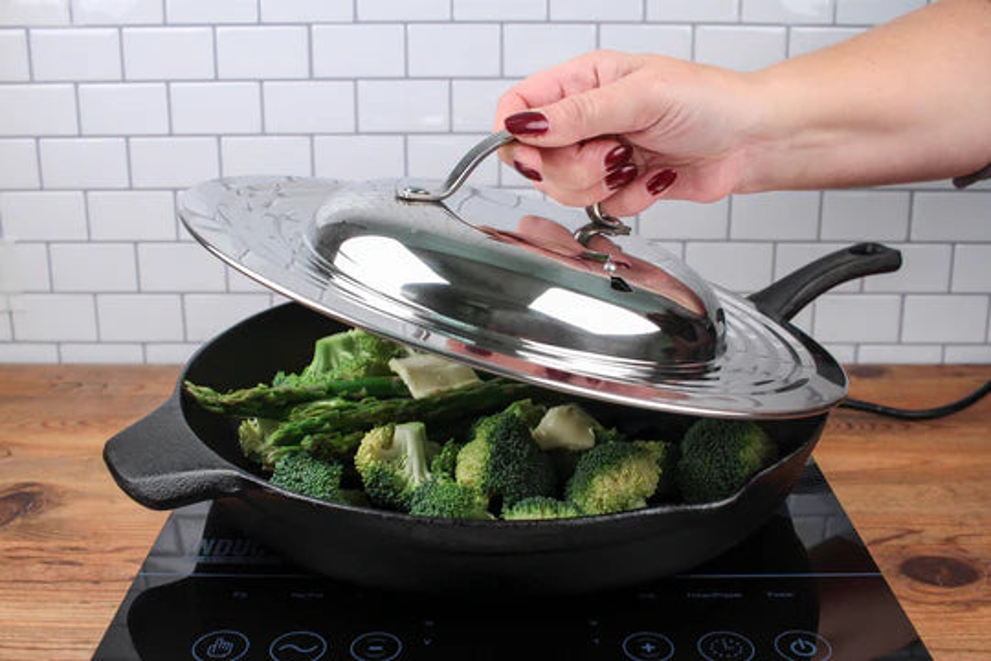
The distance from the camera to the cast iron skillet near (x=428, y=542) is 24.4 inches.
Looking at the asparagus spear near (x=400, y=412) and pixel (x=668, y=26), what sits nearer the lens is the asparagus spear near (x=400, y=412).
Between pixel (x=839, y=311) and pixel (x=668, y=138), the nearer to the camera turns out to be pixel (x=668, y=138).
The picture puts the lid handle near (x=474, y=162) at a depth of 26.5 inches.
